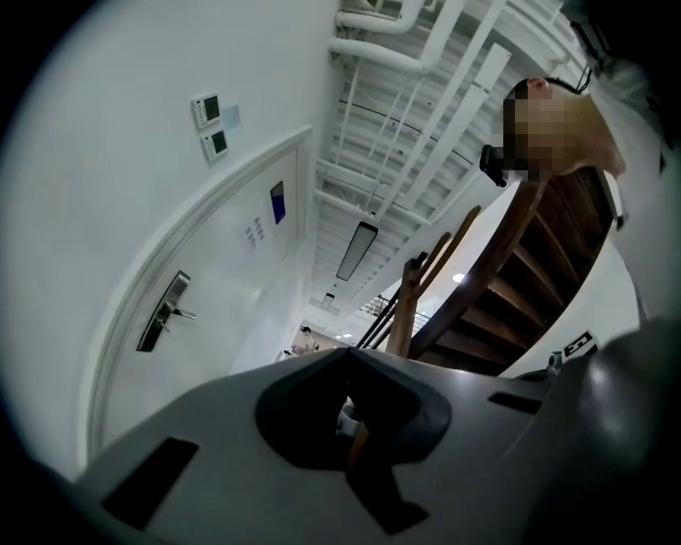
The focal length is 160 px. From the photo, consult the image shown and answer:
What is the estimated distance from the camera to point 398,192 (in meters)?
1.14

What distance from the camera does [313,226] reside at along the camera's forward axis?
6.297ft

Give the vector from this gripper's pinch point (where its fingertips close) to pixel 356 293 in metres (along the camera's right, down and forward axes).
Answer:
(0.316, 0.428, 3.416)

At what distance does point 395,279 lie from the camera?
2.27 meters

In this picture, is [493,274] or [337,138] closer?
[493,274]

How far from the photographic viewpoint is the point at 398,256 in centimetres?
198.3

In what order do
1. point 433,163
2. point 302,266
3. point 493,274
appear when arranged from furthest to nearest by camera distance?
point 302,266 → point 433,163 → point 493,274

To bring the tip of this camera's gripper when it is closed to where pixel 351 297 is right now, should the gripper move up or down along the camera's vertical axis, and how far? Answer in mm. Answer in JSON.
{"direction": "down", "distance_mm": 570}

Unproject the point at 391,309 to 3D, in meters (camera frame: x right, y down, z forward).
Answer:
(0.585, 0.454, 1.865)

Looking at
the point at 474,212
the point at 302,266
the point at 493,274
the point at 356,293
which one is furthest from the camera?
the point at 356,293

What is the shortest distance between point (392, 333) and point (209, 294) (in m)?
1.38

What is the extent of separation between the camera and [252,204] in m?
0.70

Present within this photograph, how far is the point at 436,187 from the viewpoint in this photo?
118.9 centimetres

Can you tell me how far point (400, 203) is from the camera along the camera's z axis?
1206 millimetres

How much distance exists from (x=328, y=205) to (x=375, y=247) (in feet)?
2.69

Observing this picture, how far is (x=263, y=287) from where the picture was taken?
1.25m

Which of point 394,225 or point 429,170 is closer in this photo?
point 429,170

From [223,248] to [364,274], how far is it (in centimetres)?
233.4

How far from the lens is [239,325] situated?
1.04 m

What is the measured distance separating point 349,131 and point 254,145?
0.92 metres

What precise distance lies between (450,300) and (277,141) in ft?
4.68

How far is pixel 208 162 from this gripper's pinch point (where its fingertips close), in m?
0.63

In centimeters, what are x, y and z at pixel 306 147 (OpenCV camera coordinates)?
(-22.1, -77.7, 85.0)

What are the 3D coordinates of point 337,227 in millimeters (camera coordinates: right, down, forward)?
(-58, -576, 2049)

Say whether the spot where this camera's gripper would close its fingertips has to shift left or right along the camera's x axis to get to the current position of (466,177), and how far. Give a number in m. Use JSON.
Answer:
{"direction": "right", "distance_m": 0.914}

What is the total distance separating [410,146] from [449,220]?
67.1 centimetres

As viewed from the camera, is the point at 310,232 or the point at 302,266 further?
the point at 302,266
